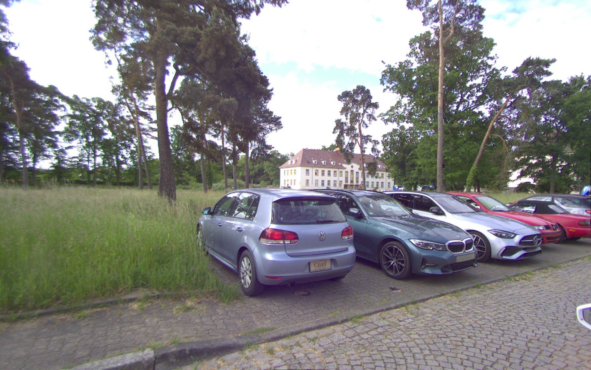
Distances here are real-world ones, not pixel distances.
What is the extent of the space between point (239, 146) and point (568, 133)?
7284 cm

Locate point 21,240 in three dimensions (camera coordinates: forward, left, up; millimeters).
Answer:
(3868, 3532, -646)

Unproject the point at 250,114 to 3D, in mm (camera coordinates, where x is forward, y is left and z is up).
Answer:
(10228, 1608, 2357)

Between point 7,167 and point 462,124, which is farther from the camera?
point 7,167

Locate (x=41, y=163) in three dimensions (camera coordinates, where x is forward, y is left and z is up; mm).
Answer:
(75385, 63671, 5559)

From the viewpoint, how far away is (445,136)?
47561 mm

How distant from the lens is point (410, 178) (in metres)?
74.1

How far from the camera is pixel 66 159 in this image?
78.4 metres

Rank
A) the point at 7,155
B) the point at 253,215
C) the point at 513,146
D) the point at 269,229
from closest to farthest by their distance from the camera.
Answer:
the point at 269,229 < the point at 253,215 < the point at 513,146 < the point at 7,155

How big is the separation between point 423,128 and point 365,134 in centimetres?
1502

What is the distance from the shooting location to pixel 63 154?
7715cm

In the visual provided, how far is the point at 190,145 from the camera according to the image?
11.5 m

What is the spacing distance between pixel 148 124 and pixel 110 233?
51.8 m

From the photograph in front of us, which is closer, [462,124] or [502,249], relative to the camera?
[502,249]

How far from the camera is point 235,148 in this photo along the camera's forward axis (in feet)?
31.3

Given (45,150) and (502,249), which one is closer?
(502,249)

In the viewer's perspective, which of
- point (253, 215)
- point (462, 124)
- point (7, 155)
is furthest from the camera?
point (7, 155)

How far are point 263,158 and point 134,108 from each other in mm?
19855

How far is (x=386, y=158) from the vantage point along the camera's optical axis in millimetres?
74597

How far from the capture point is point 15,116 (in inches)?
1535

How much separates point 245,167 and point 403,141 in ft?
143

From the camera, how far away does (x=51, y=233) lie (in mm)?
4466

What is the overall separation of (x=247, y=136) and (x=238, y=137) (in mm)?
810
